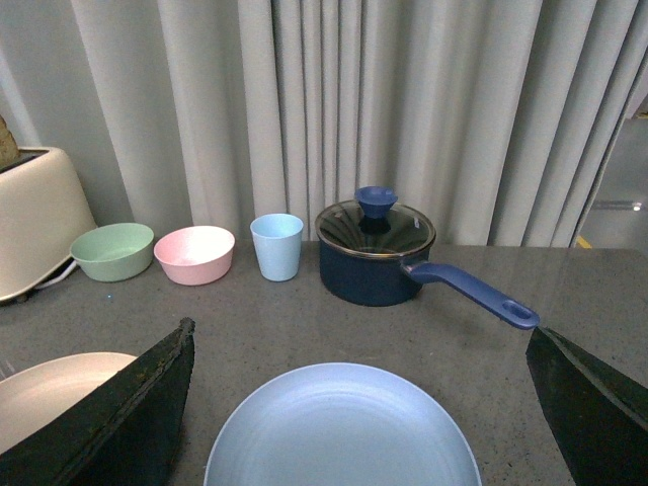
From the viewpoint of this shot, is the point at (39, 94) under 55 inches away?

Yep

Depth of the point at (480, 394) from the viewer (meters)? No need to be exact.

The point at (480, 394) sits about 0.43 meters away.

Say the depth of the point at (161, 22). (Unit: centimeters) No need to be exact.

Roughly 52 centimeters.

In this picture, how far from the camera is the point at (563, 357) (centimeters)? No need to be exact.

9 centimeters.

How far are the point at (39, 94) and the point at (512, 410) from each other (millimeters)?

Looks like 760 millimeters.

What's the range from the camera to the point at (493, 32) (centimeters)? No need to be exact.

Roughly 55 centimeters from the viewpoint.

